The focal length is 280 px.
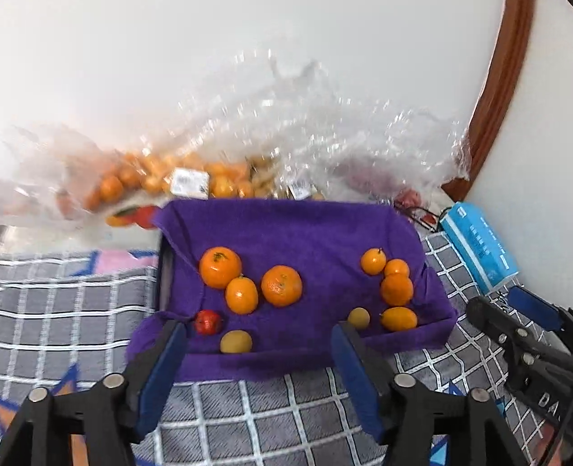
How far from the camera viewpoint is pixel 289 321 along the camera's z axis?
0.272 metres

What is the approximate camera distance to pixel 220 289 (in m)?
0.281

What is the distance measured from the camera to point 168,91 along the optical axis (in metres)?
0.359

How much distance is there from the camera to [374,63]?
0.411 metres

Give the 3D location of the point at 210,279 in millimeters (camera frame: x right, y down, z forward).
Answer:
(-74, 46, 264)

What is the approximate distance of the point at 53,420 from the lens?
0.140ft

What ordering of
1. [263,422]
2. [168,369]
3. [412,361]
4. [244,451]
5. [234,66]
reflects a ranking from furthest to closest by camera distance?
[234,66] > [412,361] > [263,422] > [244,451] > [168,369]

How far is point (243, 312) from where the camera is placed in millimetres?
256

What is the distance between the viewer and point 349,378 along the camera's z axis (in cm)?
8.8

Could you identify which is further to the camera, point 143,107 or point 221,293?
point 143,107

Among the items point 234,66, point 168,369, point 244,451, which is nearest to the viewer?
point 168,369

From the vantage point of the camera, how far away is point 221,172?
0.382m

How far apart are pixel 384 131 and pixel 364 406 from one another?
0.980 feet

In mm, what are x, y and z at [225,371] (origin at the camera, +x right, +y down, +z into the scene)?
(-49, 114, 206)

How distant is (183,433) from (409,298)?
0.267m

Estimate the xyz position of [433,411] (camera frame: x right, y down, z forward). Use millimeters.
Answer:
(44, 49, 60)

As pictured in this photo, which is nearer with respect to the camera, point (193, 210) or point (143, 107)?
point (193, 210)

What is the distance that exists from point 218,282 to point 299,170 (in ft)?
0.656

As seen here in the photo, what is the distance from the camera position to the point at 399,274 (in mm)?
302

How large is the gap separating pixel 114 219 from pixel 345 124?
0.339m

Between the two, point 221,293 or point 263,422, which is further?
point 221,293

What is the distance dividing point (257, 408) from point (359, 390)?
0.168m

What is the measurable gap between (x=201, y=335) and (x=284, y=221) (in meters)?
0.186
